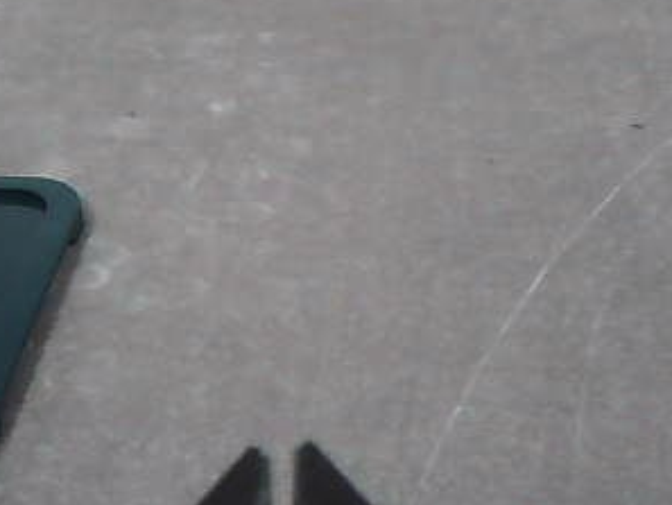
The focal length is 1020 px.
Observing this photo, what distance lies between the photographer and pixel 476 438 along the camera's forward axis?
0.295 metres

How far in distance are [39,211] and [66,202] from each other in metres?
0.011

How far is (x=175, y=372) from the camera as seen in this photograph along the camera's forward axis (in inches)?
12.30

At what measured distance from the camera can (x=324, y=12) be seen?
0.565 m

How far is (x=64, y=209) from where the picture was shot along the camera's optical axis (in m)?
0.373

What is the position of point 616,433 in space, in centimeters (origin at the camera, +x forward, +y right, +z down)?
(30.0, 8.0, 5.2)

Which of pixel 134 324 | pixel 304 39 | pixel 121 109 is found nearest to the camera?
pixel 134 324

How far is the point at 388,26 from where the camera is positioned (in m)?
0.552

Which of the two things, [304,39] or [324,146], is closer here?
[324,146]

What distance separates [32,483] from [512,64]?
13.13 inches

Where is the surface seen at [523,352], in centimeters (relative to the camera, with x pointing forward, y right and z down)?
(32.8, 5.9, 3.2)

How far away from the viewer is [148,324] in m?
0.331

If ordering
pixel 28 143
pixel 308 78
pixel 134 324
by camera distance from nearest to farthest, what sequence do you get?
pixel 134 324, pixel 28 143, pixel 308 78

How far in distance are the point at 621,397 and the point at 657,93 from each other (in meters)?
0.223

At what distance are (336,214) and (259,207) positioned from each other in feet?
0.099

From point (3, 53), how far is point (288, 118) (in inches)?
6.22

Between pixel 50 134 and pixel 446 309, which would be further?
pixel 50 134

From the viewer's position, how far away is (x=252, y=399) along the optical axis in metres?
0.304

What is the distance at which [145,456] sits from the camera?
284 millimetres

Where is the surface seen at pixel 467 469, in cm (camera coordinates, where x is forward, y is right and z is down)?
(28.5, 3.6, 6.0)

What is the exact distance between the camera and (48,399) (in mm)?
300

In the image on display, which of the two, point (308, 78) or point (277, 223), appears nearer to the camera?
point (277, 223)

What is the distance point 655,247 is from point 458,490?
14.8 centimetres
